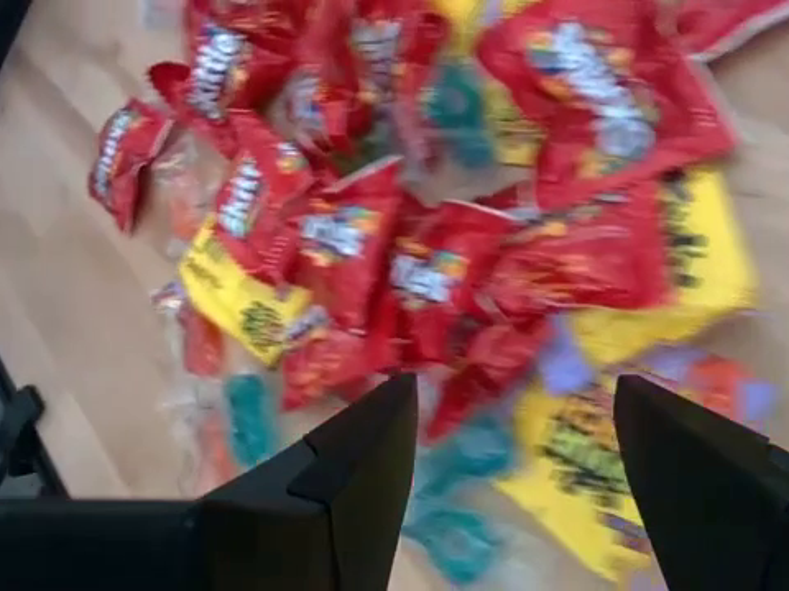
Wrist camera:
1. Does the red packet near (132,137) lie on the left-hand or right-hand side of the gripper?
left
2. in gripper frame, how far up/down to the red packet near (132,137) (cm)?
up: 3.6 cm
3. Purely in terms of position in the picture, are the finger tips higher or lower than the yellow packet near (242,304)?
lower
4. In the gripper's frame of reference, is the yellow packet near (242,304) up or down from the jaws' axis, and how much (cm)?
down: 3.7 cm
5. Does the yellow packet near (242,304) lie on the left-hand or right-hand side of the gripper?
left
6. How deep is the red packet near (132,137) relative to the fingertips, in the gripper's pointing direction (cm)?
24.5 cm
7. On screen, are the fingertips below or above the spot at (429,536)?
above
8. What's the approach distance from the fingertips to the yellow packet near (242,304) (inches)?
5.8 in
